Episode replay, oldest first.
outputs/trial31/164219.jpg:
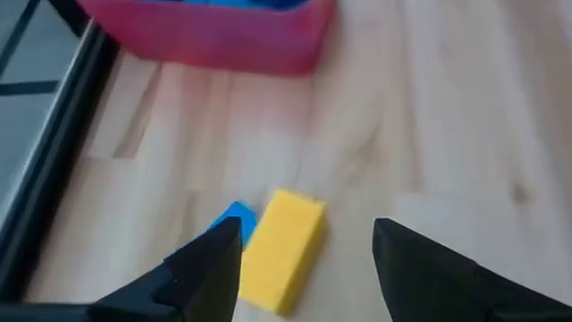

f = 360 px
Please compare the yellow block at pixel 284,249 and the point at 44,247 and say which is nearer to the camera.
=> The yellow block at pixel 284,249.
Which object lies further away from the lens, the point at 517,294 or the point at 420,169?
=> The point at 420,169.
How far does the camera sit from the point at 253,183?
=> 24.2 cm.
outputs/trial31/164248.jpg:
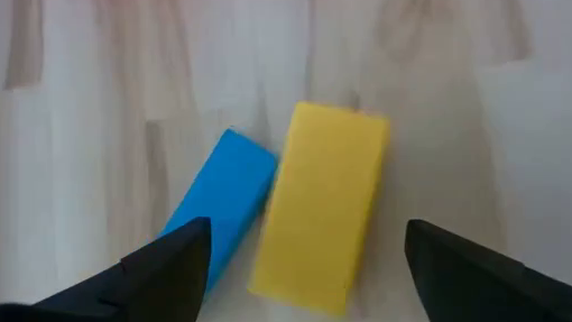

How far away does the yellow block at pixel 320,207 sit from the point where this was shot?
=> 11.0 cm.
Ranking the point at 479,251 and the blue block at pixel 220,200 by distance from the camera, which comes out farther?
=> The blue block at pixel 220,200.
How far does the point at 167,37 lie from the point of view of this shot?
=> 15.5 cm.
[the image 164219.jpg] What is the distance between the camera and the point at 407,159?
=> 23.5 cm.
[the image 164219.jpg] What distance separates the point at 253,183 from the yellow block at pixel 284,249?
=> 6.5 cm.
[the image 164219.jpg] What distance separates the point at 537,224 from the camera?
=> 20.4 cm.
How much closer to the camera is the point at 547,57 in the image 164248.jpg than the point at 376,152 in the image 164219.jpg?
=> 10.6 cm.
